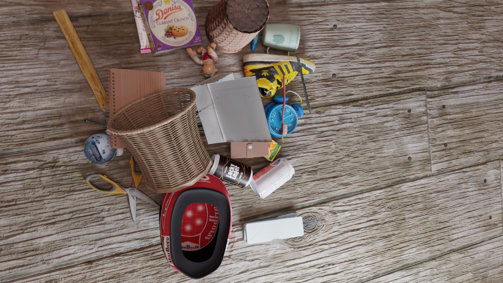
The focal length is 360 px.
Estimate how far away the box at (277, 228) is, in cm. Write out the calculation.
Endpoints: (243, 233), (303, 224)
Real size: about 19.7 cm
Size in the image = sqrt((303 - 243)^2 + (233 - 224)^2) = 61 px
Distance from the camera = focal length * real size / size in the image = 360 * 19.7 / 61 = 116.3 cm
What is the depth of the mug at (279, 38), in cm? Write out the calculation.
Endpoints: (262, 37), (300, 37)
Real size: about 11.6 cm
Size in the image = 300 - 262 = 38 px
Distance from the camera = focal length * real size / size in the image = 360 * 11.6 / 38 = 109.9 cm
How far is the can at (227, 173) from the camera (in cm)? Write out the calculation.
Endpoints: (211, 159), (252, 175)
Real size: about 13.5 cm
Size in the image = sqrt((252 - 211)^2 + (175 - 159)^2) = 44 px
Distance from the camera = focal length * real size / size in the image = 360 * 13.5 / 44 = 110.5 cm
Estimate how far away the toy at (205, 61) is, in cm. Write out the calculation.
Endpoints: (210, 43), (210, 77)
Real size: about 10.0 cm
Size in the image = 77 - 43 = 34 px
Distance from the camera = focal length * real size / size in the image = 360 * 10.0 / 34 = 105.9 cm
